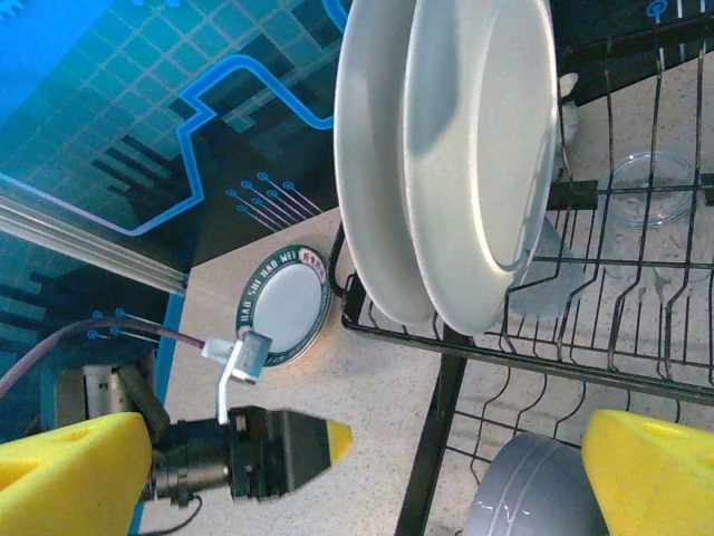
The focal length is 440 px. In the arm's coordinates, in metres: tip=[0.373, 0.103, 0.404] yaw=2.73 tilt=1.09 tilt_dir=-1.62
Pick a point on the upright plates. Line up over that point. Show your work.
Upright plates: at (469, 156)
Going straight down, the gripper lands at: (626, 497)
Gap right in the image ≈ 0.020 m, ignoring height (the point only appears left of the landing spot because of the viewpoint)
Gap up in the image ≈ 0.105 m
Image right, in the arm's axes = (cos(yaw), sin(yaw)) = (cos(2.73), sin(2.73)) = (-0.916, 0.400)
Image up, in the arm's axes = (-sin(yaw), cos(yaw)) = (-0.400, -0.916)
Move = gap right * image right + gap up * image up = 0.020 * (-0.916, 0.400) + 0.105 * (-0.400, -0.916) = (-0.060, -0.088) m
Goal = tip + move = (0.373, 0.103) + (-0.060, -0.088) = (0.313, 0.015) m
Distance to move = sqrt((-0.060)^2 + (-0.088)^2) = 0.107 m
Lined up before moving (within 0.02 m)? 0.107 >= 0.02, so no
